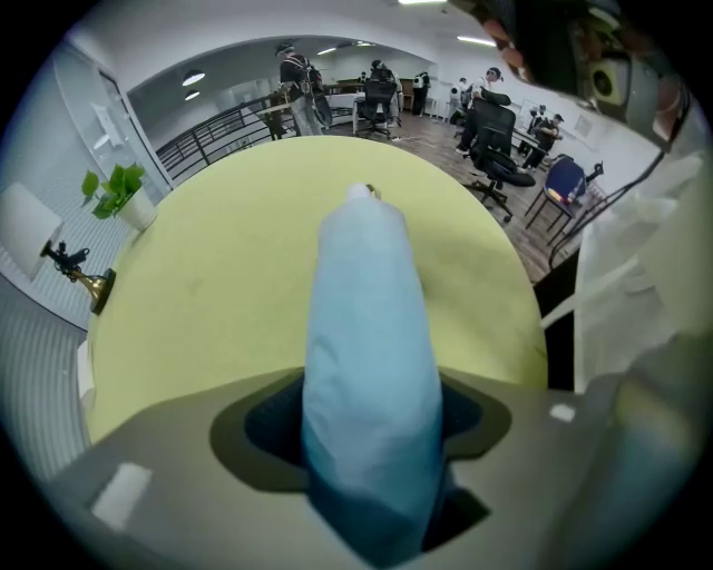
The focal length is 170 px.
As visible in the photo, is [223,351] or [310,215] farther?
[310,215]

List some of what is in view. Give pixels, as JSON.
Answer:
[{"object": "umbrella", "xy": [367, 357]}]

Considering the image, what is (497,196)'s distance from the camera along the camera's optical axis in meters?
1.43

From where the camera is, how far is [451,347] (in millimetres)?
125

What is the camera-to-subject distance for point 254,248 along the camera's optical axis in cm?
18.4

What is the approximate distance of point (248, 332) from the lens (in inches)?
5.32

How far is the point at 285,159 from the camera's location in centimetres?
32.1

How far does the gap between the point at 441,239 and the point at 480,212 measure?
0.11 meters

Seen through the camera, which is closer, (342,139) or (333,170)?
(333,170)

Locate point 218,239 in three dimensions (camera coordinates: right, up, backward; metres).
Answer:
(-0.208, 0.066, -0.199)

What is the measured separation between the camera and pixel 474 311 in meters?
0.14

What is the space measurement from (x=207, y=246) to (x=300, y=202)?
15.4 centimetres

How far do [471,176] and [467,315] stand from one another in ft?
8.57

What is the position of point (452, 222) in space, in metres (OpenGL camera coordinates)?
(0.120, 0.082, -0.197)

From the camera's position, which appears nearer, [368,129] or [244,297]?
[244,297]

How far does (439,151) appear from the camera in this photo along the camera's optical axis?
2190mm

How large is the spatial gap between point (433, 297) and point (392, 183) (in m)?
0.20

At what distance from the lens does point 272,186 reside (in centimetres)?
25.7
